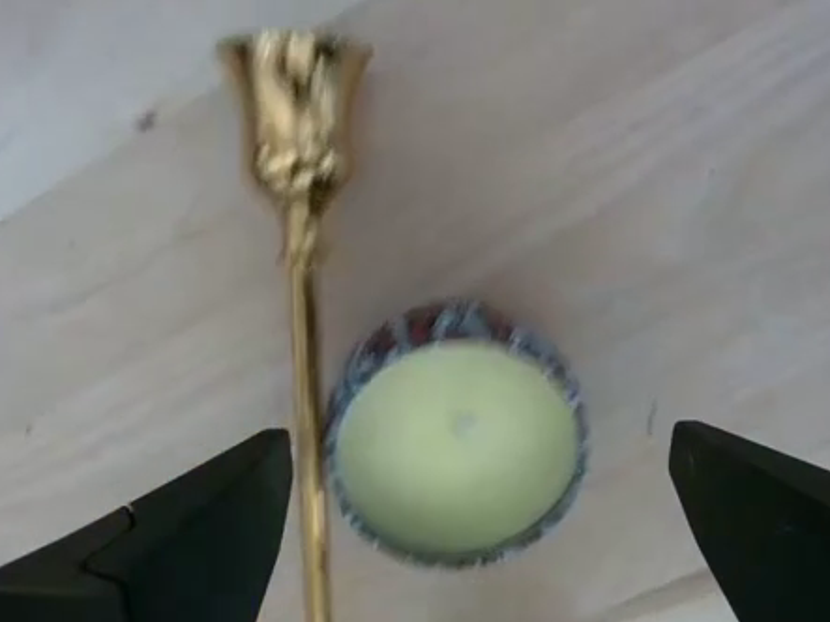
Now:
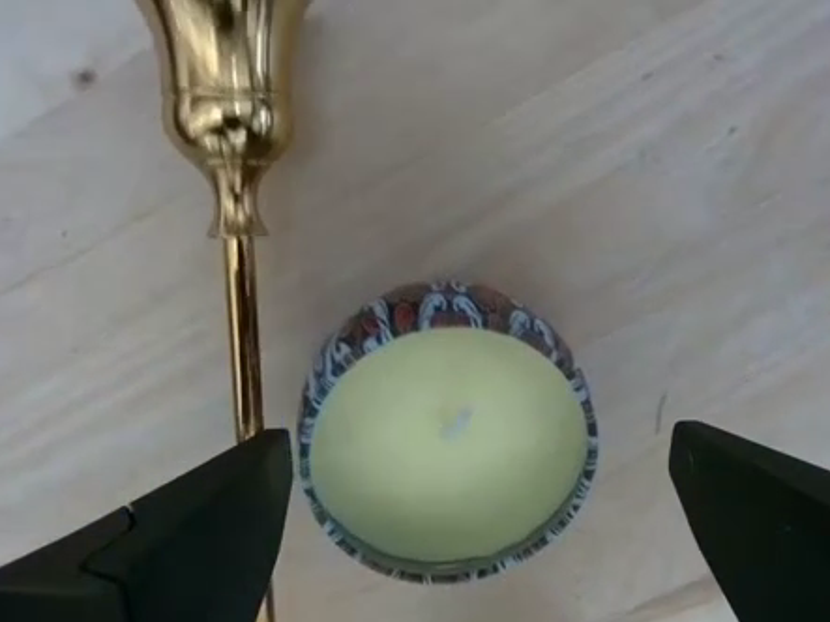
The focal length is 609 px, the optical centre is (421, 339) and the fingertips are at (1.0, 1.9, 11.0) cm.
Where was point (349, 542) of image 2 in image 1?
[370, 529]
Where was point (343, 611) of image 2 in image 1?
[364, 593]
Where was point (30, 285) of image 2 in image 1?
[93, 299]
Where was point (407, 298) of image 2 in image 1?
[424, 315]
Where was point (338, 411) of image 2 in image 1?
[362, 414]
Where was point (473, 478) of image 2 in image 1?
[478, 473]
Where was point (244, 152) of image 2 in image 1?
[310, 190]
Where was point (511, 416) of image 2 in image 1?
[511, 422]
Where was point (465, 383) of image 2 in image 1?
[472, 391]
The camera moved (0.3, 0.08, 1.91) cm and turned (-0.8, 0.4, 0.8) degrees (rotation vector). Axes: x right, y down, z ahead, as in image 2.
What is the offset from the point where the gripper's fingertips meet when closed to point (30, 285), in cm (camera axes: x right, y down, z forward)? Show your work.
Match in image 1: (93, 299)
Lens distortion: small
With the camera's turn undone = (93, 299) rotated by (0.8, -0.4, -0.8) degrees = (87, 295)
Shift in x = 87 - 30 = 57 px
Pixels from centre = 87 - 421 = -334 px
Depth = (focal length × move right - pixels from centre × move ahead) / shift = (609 × 0.3 - (-334) × 1.91) / 57 = (182.7 - (-637.94)) / 57 = 820.64 / 57 = 14.4 cm
Right of the camera = (x - centre x) × depth / focal length = (30 - 421) × 14.4 / 609 = -9.2 cm
Down from the camera = (y - centre y) × depth / focal length = (285 - 339) × 14.4 / 609 = -1.3 cm
Offset = (right, down, depth) - fingertips = (-9.2, -1.3, 14.4) - (1.0, 1.9, 11.0) = (-10.2, -3.2, 3.4) cm
Would closing now pinch that exact spot? no
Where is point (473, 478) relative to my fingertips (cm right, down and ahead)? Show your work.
Match in image 1: (478, 473)
Lens distortion: small
With the camera's turn undone = (478, 473) rotated by (0.8, -0.4, -0.8) degrees = (475, 463)
Shift in y = 463 - 478 = -15 px
Pixels from centre = 463 - 339 = 124 px
Depth = (focal length × move down - pixels from centre × move ahead) / shift = (609 × 0.08 - 124 × 1.91) / (-15) = (48.72 - 236.84) / (-15) = -188.12 / (-15) = 12.5 cm
Right of the camera = (x - centre x) × depth / focal length = (473 - 421) × 12.5 / 609 = 1.1 cm
Down from the camera = (y - centre y) × depth / focal length = (478 - 339) × 12.5 / 609 = 2.9 cm
Offset = (right, down, depth) - fingertips = (1.1, 2.9, 12.5) - (1.0, 1.9, 11.0) = (0.1, 1.0, 1.5) cm
Would closing now pinch that exact spot? maybe
